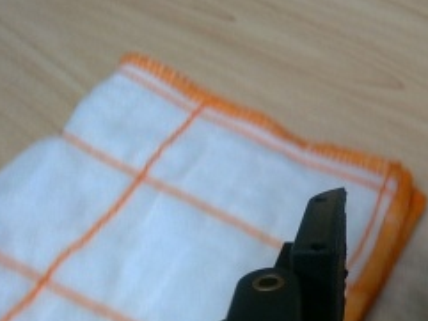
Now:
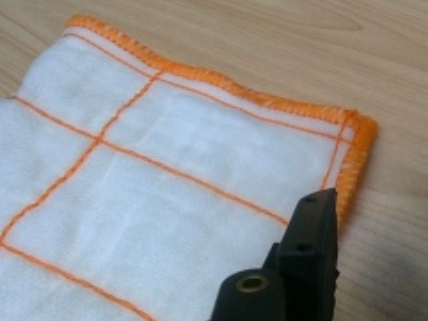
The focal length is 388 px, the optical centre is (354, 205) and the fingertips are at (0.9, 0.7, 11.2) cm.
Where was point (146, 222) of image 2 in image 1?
[192, 266]
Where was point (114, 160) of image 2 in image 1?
[158, 199]
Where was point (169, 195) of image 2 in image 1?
[214, 239]
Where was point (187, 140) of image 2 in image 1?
[231, 182]
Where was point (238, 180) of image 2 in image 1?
[284, 228]
